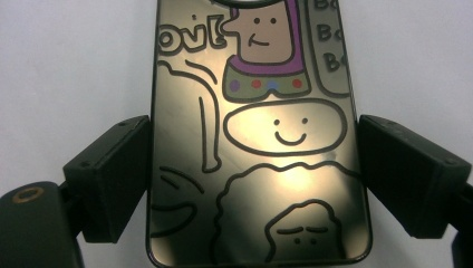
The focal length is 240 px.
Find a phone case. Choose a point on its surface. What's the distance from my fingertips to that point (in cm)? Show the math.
Where the fingertips would meet: at (255, 148), depth ≈ 11.2 cm
Phone case: at (258, 203), depth ≈ 7.7 cm
Forward = object depth − fingertip depth = 7.7 − 11.2 = -3.5 cm
Right of the fingertips ≈ -0.2 cm
Down from the fingertips ≈ 1.6 cm
Straight-line distance = √(forward² + right² + down²) = √((-3.5)² + (-0.2)² + 1.6²) = 3.9 cm
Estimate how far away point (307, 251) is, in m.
0.074
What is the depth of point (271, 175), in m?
0.080
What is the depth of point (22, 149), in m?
0.099
